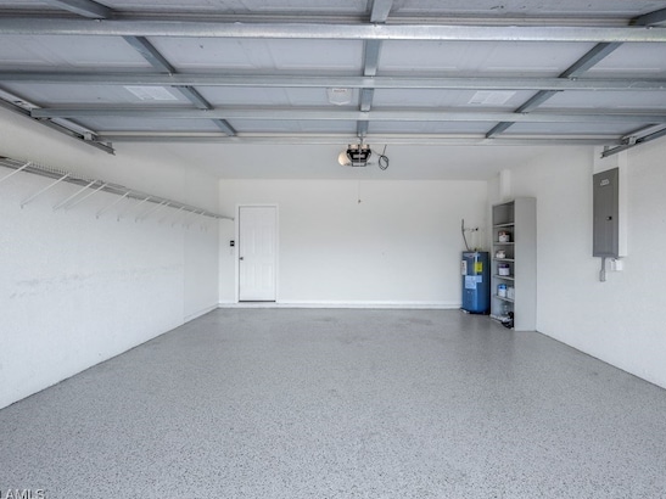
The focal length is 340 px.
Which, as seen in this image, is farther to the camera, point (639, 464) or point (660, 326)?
point (660, 326)

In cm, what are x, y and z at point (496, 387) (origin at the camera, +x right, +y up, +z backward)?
(141, -119, -290)

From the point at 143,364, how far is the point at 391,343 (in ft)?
9.03

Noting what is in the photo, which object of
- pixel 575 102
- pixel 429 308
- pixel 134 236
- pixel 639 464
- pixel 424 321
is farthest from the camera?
pixel 429 308

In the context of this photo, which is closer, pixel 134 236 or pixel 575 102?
pixel 575 102

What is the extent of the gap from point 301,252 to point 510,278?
12.2 feet

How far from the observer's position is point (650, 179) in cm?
296

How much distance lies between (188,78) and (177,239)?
3.34 metres

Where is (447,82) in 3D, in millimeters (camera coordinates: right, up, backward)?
(726, 1057, -2138)

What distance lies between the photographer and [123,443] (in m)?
2.19

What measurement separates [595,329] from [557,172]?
6.52 ft

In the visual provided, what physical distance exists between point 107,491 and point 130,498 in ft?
0.51

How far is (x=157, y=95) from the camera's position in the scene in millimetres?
2561

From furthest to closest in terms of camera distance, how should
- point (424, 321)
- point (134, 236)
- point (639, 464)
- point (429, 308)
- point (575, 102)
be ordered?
point (429, 308), point (424, 321), point (134, 236), point (575, 102), point (639, 464)

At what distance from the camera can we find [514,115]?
101 inches

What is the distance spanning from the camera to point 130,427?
7.79ft

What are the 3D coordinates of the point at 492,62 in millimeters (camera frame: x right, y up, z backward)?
(960, 1121, -2019)

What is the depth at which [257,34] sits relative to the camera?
1698 mm

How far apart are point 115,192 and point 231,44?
2614 millimetres

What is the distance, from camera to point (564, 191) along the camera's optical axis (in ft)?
13.6

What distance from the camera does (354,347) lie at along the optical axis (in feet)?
13.6

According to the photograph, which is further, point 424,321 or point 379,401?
point 424,321

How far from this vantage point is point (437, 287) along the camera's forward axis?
652 centimetres
